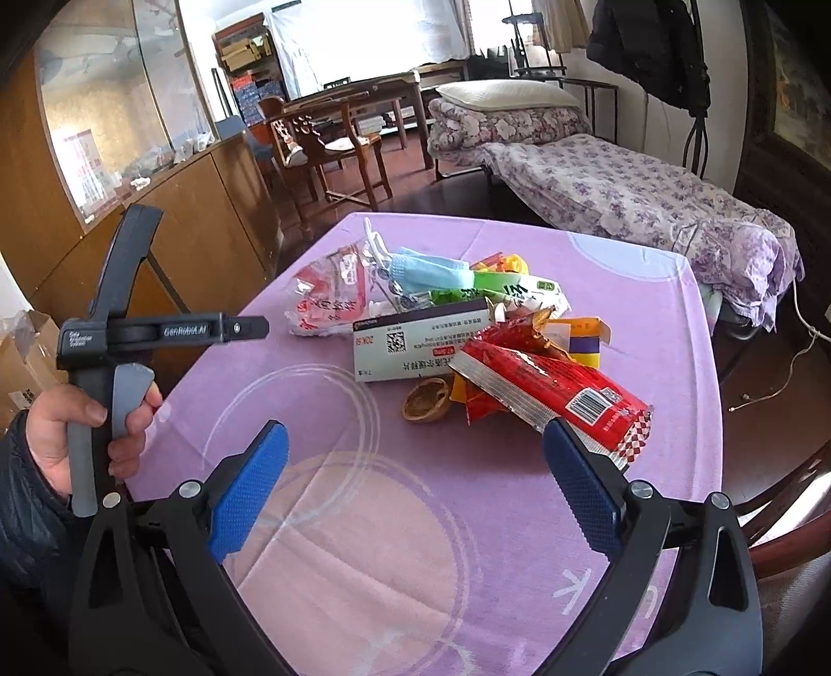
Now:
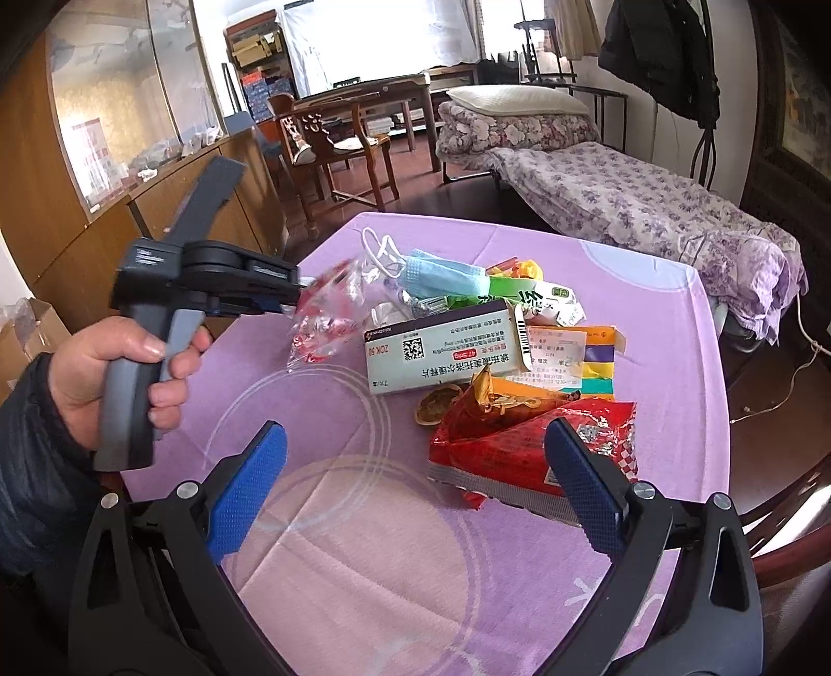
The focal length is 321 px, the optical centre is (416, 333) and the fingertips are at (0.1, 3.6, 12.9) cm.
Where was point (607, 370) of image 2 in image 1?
[593, 361]
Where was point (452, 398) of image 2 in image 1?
[437, 392]
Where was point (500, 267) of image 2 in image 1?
[486, 262]
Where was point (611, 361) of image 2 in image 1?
[596, 352]
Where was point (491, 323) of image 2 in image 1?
[470, 322]
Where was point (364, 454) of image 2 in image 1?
[354, 450]
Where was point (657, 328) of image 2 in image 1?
[645, 318]
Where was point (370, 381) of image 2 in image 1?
[356, 372]
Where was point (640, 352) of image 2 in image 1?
[626, 342]
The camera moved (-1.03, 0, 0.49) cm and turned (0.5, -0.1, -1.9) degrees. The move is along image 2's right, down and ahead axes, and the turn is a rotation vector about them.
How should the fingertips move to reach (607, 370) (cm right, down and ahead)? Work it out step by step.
Same point in image 1: (593, 361)
Lens distortion: too large to triangulate
Depth by eye ≈ 19.0 cm
Right of the camera ≈ 13.1 cm
Down from the camera ≈ 2.5 cm
From the fingertips = (right, down, depth) − fingertips = (13.1, 2.5, 19.0) − (0.1, 3.6, 12.9) = (13.0, -1.1, 6.1) cm
Between the fingers? no
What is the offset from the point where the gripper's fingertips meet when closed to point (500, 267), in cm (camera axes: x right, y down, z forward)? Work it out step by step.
Same point in image 1: (486, 262)
Lens distortion: too large to triangulate
Depth by eye ≈ 25.9 cm
Right of the camera ≈ 7.1 cm
Down from the camera ≈ -5.5 cm
From the fingertips = (right, down, depth) − fingertips = (7.1, -5.5, 25.9) − (0.1, 3.6, 12.9) = (7.0, -9.1, 13.0) cm
Between the fingers? no
